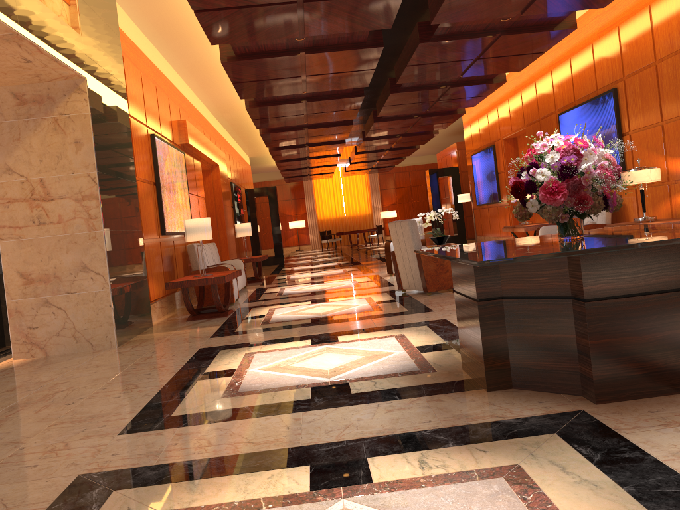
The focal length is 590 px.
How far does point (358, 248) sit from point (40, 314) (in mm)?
19553

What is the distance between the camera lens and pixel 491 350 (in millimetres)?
3141

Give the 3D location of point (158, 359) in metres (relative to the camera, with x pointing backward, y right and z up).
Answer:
(-5.08, -1.57, -1.11)

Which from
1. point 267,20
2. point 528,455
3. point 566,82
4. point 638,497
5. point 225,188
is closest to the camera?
point 638,497

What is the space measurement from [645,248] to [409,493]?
1.62 metres

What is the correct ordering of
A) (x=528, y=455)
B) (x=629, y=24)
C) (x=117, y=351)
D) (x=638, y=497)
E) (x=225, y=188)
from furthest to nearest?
(x=225, y=188) → (x=629, y=24) → (x=117, y=351) → (x=528, y=455) → (x=638, y=497)

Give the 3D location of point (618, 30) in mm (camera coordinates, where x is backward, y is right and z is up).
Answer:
(-8615, 4079, 2947)

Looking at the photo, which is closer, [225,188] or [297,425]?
[297,425]

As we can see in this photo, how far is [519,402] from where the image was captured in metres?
2.91

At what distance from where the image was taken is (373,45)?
7818 millimetres

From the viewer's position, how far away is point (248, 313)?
7544 mm

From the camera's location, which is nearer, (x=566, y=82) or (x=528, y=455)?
(x=528, y=455)

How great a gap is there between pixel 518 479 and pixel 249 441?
1.27 metres

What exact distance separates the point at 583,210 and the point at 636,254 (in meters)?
0.52

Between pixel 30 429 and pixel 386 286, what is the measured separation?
6.00 metres

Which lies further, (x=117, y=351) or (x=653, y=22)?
(x=653, y=22)

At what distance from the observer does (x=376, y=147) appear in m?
18.0

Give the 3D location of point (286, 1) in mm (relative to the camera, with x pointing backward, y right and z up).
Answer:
(-5924, -538, 2314)

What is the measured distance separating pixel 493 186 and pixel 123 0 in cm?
1017

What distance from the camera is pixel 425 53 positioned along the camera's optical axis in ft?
27.4

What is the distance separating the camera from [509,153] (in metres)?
14.2

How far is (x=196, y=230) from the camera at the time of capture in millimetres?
7337

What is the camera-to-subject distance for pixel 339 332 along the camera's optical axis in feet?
17.8
